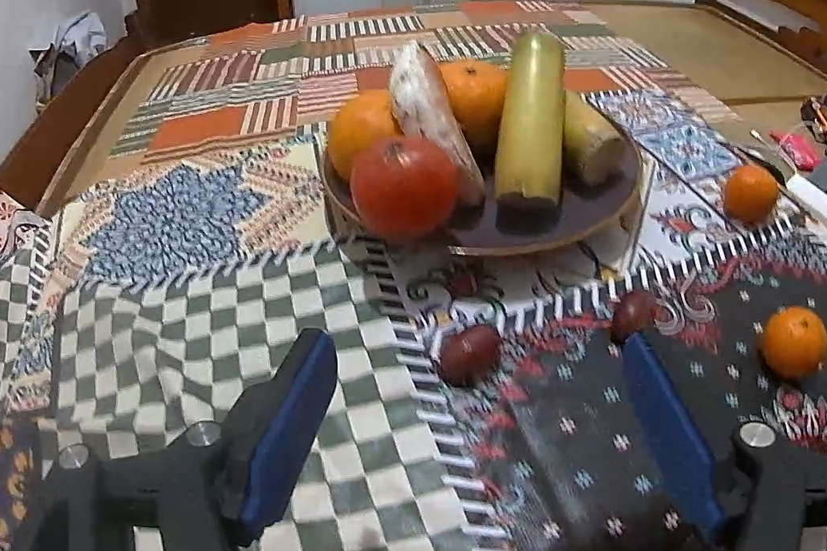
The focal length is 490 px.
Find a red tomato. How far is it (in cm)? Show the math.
Location: (403, 181)
Endpoints: (350, 188), (457, 188)
Size in pixels = 457 - 350 = 107 px
True size ≈ 4.7 cm
Distance from the camera = focal length * true size / size in pixels = 490 * 4.7 / 107 = 21.5 cm
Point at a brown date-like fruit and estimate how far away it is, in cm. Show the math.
Location: (470, 354)
Endpoints: (439, 369), (500, 341)
Size in pixels = sqrt((500 - 439)^2 + (369 - 341)^2) = 67 px
True size ≈ 2.7 cm
Distance from the camera = focal length * true size / size in pixels = 490 * 2.7 / 67 = 19.7 cm
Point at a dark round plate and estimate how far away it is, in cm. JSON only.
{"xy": [488, 228], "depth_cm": 25.9}
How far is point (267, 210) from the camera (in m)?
0.285
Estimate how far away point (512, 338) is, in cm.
21.2
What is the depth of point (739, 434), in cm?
7.1
